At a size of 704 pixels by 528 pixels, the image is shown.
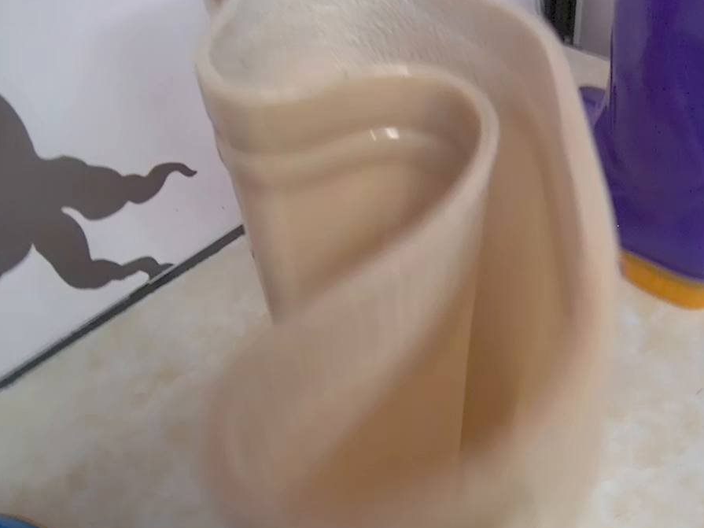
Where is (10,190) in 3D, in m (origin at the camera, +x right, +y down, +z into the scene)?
(-0.251, -0.049, 0.449)

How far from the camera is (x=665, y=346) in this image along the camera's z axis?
334 millimetres

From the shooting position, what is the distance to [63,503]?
0.364 meters

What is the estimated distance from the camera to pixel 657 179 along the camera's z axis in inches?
12.68

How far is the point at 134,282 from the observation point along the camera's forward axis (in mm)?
524

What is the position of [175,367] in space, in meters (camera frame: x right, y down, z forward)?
(-0.130, 0.075, 0.420)

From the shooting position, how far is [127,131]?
479mm

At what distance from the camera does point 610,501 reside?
0.277 meters

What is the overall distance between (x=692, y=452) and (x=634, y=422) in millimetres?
36

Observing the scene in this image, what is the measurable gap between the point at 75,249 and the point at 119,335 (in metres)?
0.084

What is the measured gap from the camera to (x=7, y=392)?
1.451 feet

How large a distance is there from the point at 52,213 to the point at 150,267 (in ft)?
0.289

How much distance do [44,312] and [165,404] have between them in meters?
0.164

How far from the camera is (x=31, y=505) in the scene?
368 millimetres

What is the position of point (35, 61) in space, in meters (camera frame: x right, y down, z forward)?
(-0.218, -0.130, 0.428)

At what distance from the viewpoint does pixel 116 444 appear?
1.263 feet

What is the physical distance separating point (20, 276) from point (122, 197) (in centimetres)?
9.8

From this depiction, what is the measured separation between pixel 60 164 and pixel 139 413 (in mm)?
197
